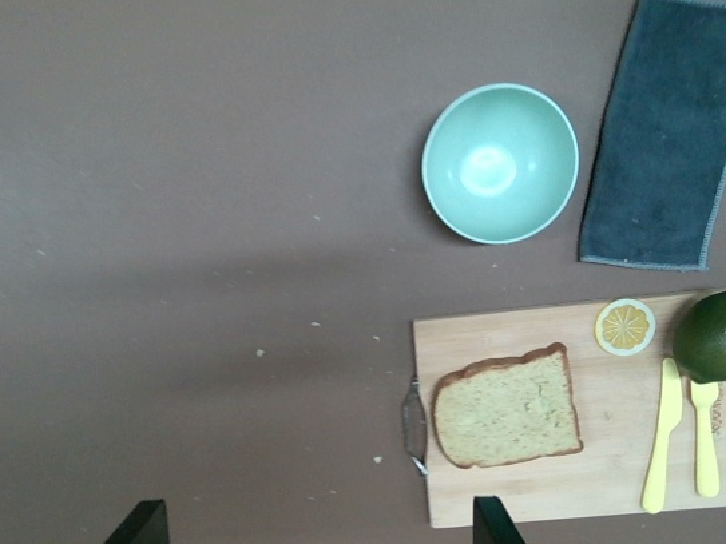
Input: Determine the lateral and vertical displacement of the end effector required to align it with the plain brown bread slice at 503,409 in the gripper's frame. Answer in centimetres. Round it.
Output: To center the plain brown bread slice at 503,409 on the tool axis, the gripper moves 17 cm right and 8 cm down.
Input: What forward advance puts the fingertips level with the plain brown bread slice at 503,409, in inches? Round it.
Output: 14 in or so.
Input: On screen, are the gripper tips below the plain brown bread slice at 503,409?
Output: Yes.
